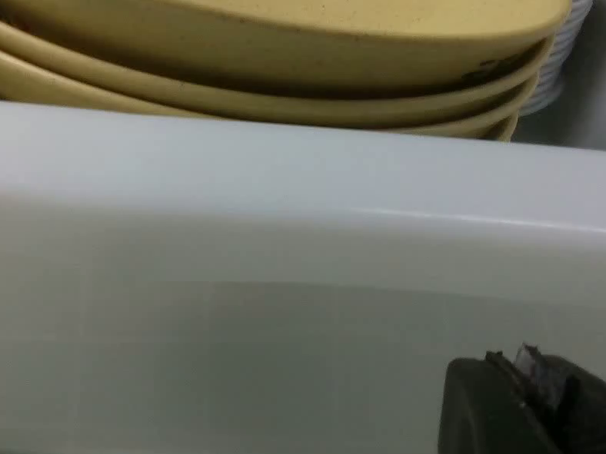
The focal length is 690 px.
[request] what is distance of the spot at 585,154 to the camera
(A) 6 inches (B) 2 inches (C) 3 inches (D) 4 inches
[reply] (A)
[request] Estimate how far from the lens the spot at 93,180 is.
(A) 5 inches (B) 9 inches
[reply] (A)
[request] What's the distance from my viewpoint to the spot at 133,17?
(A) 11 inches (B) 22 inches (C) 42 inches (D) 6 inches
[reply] (D)
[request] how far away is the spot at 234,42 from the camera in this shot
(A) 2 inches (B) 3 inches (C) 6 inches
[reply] (C)
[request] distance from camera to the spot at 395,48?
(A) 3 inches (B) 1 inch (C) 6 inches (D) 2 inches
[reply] (C)
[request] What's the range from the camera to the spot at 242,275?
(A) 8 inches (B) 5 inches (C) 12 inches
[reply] (B)
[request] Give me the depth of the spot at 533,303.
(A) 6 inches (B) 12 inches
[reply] (A)
